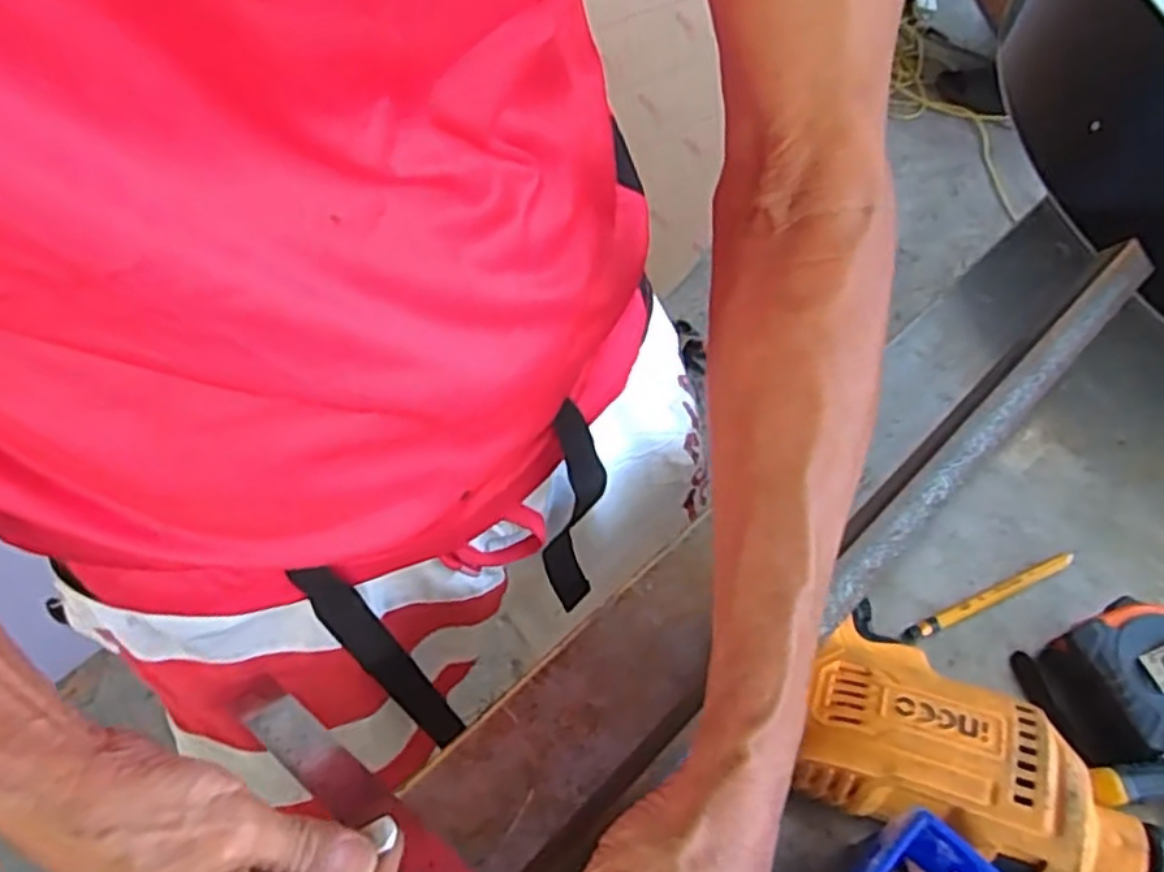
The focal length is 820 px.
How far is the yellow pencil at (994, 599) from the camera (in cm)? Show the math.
Edges: (902, 640), (1074, 555)
Actual span across the view ≈ 11.8 cm
Span in the image = √((1074 − 902)² + (640 − 555)²) = 192 px
Distance = focal length × actual span / span in the image = 820 × 11.8 / 192 = 50.4 cm
